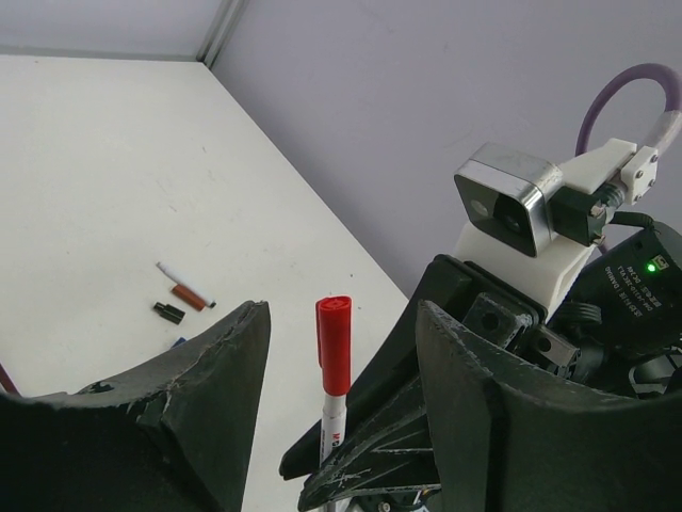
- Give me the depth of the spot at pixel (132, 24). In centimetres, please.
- The depth is 67.1 cm.
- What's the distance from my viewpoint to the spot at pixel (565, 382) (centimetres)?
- It's roughly 7.9 cm from the lens.
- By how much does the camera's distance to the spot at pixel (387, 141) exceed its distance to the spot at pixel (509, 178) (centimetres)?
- 55.6 cm behind.
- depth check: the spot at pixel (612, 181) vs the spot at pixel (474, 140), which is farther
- The spot at pixel (474, 140), I'd say.
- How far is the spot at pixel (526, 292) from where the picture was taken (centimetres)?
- The camera is 19.7 cm from the spot at pixel (526, 292).
